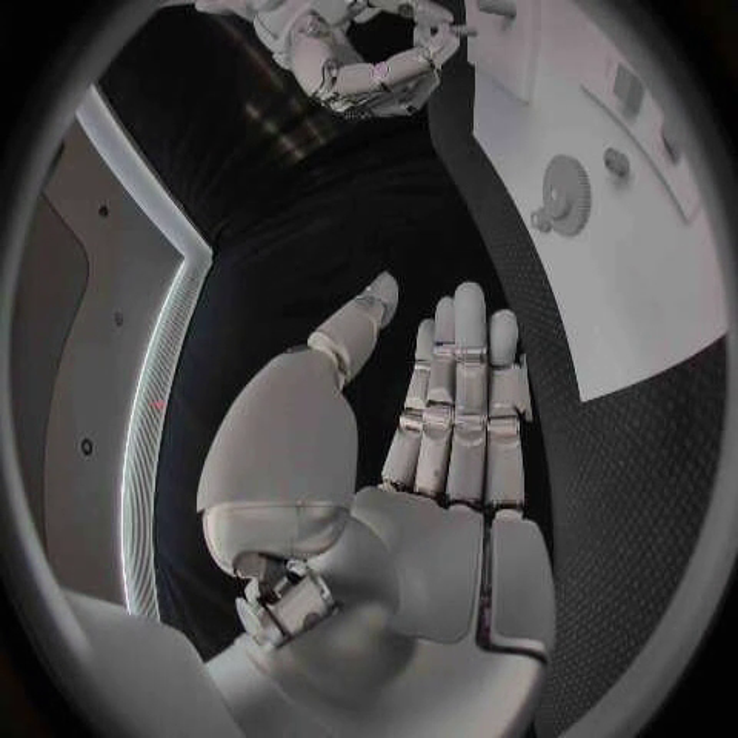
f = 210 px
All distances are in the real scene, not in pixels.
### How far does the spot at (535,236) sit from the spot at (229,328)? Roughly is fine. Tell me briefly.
Roughly 133 centimetres in a straight line.

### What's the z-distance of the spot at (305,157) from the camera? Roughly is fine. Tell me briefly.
Maybe 107 centimetres.

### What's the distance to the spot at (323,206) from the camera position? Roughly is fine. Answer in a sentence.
It's 107 centimetres away.

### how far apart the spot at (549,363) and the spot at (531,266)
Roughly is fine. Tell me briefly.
roughly 10 centimetres

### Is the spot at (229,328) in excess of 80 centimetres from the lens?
yes

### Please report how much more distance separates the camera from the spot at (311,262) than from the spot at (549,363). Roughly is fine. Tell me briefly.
Estimated 75 centimetres.

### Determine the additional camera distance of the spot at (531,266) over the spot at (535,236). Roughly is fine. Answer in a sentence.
My estimate is 3 centimetres.

